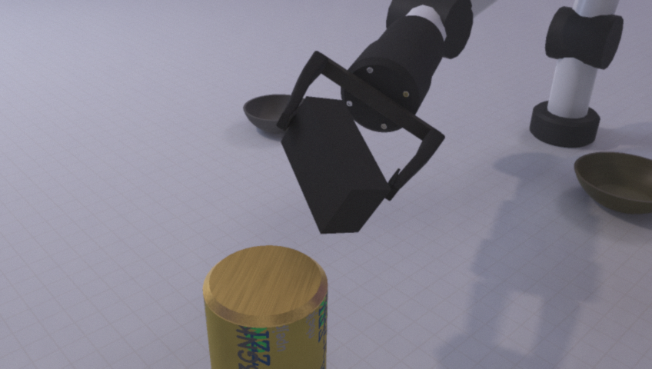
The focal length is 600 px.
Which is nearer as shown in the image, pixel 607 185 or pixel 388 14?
pixel 388 14

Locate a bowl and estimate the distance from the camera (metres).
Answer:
(617, 181), 0.682 metres

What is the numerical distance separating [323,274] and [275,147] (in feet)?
1.337

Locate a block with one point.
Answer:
[334, 166]

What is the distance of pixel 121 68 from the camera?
39.62 inches

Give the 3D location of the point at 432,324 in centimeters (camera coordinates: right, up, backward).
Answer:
(8.5, -11.2, -48.4)

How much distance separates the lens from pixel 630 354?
45.9cm

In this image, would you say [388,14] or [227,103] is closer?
[388,14]

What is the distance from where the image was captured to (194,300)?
50.4 centimetres

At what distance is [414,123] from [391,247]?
14.3cm

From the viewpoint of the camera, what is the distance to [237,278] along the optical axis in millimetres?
357

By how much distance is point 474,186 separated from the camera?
26.75 inches

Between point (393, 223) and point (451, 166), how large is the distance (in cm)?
14.9

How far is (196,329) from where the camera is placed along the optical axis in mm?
475

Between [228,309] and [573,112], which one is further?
[573,112]

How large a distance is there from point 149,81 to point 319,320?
706 mm

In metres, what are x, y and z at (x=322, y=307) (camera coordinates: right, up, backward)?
(-0.002, -0.071, -0.350)

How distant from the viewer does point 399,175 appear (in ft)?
1.381

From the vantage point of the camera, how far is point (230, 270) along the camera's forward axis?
1.192 feet
